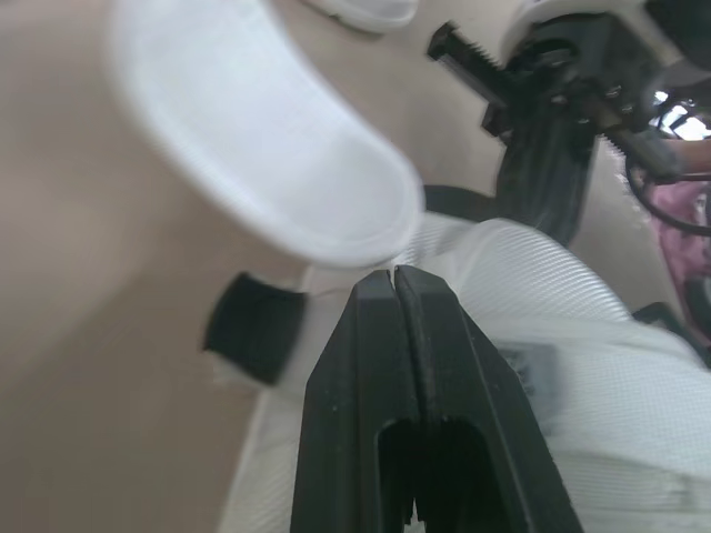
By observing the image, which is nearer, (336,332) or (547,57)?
(336,332)

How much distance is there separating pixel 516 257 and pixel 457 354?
0.060m

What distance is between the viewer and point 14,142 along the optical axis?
0.128 metres

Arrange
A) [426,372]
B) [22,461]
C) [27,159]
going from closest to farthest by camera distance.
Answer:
[426,372], [22,461], [27,159]

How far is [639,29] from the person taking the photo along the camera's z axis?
0.489 feet

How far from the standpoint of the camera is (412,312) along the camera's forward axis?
7.1cm

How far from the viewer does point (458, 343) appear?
2.57 inches

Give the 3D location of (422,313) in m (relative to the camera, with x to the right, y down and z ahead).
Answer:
(0.011, 0.008, 0.070)

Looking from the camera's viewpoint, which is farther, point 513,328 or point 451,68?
point 451,68

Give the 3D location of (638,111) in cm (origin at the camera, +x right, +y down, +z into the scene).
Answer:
(9.9, -5.4, 15.2)

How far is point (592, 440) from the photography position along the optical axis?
3.08 inches

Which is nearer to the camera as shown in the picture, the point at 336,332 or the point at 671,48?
the point at 336,332

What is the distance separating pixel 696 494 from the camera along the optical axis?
0.076 m

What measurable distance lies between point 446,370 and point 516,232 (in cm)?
7.3

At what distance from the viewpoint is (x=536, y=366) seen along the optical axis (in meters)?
0.086

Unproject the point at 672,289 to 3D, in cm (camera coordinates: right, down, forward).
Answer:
(20.8, 1.5, 28.4)

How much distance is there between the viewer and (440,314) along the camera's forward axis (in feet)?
0.231

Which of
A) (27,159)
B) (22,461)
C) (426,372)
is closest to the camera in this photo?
(426,372)

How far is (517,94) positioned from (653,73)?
46 mm

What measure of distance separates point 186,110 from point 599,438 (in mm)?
115

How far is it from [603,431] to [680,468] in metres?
0.014

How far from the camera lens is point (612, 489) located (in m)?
0.076

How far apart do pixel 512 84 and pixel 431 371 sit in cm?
15.4
